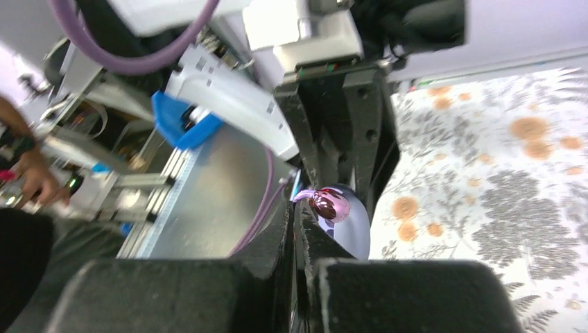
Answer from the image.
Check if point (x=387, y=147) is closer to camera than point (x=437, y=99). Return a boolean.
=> True
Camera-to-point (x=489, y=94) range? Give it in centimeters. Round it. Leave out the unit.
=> 52
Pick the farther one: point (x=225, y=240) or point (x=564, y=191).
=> point (x=225, y=240)
